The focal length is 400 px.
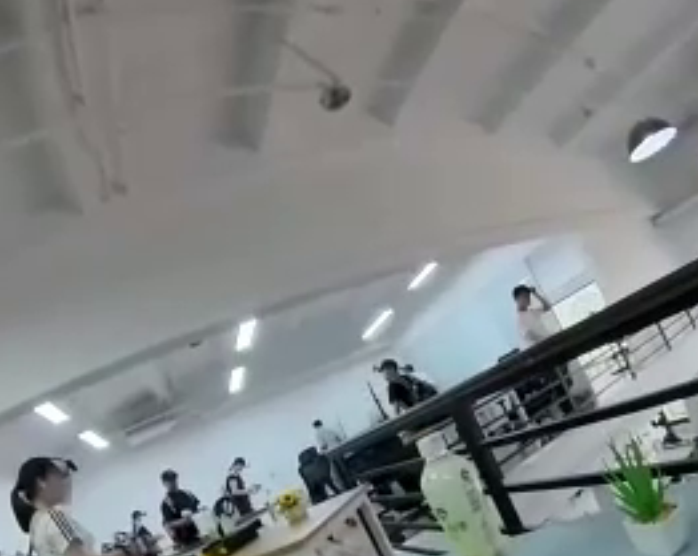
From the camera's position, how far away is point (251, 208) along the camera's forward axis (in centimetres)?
327.8

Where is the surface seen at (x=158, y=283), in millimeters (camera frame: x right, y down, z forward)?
(-1316, -18, 2737)

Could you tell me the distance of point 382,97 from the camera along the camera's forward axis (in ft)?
13.287

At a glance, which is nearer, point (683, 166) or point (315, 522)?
point (315, 522)

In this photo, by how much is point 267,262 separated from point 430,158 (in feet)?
7.146

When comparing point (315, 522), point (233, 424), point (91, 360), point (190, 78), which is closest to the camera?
point (315, 522)

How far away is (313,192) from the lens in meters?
3.555

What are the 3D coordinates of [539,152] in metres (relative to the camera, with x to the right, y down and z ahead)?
(2.388, -1.711, 5.167)

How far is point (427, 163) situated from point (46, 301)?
3558 mm

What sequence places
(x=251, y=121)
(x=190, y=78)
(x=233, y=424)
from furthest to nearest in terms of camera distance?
(x=233, y=424), (x=251, y=121), (x=190, y=78)

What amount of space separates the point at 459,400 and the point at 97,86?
2483mm

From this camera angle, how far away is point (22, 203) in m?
2.569

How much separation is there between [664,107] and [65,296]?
7194mm

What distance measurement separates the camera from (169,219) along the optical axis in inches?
118.67

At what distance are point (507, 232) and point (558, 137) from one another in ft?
6.873

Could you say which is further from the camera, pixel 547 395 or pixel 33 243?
pixel 547 395

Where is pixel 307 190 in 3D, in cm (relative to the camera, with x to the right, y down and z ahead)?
(-34.2, -74.6, 354.9)

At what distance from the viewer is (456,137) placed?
4.666 m

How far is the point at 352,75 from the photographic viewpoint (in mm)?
3649

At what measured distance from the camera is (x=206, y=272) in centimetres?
288.6

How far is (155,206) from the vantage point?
9.986 feet

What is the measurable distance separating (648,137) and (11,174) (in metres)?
4.837

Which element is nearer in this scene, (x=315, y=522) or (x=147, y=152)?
(x=315, y=522)
